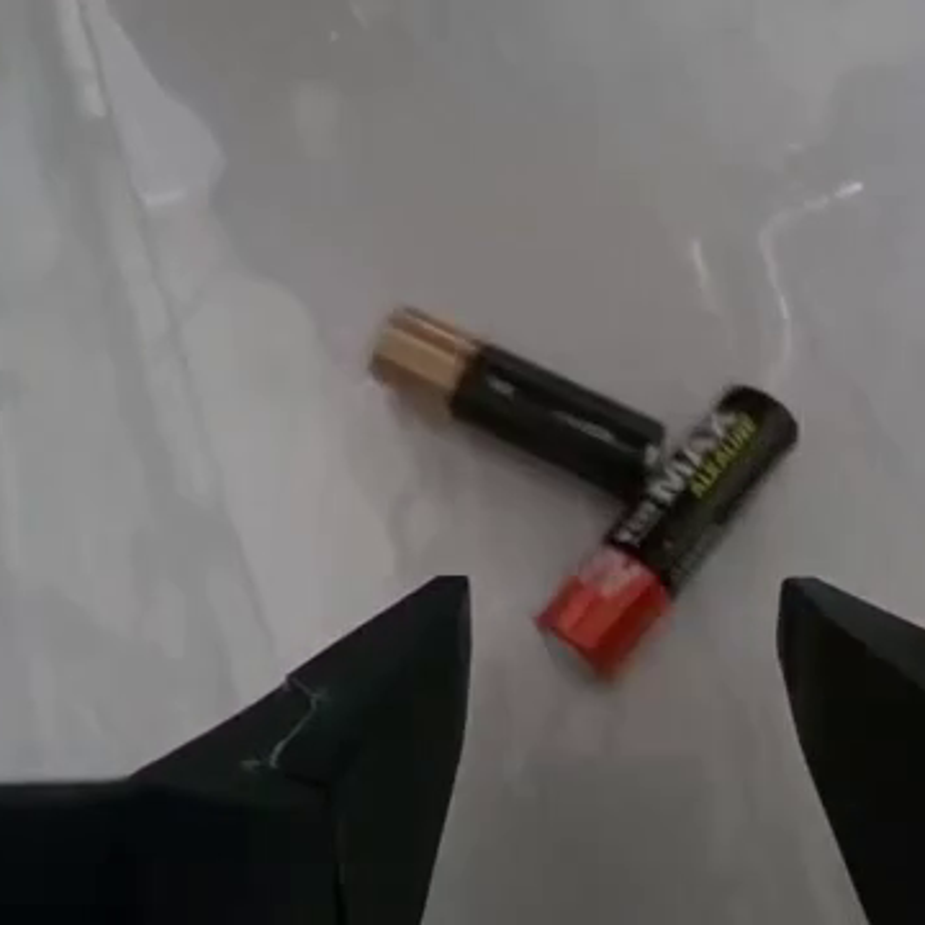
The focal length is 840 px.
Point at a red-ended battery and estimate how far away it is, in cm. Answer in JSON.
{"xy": [607, 605], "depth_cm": 11.7}
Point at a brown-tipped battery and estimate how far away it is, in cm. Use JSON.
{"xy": [453, 371], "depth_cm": 13.4}
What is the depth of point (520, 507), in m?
0.138
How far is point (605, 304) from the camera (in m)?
0.153
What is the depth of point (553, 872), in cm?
11.5
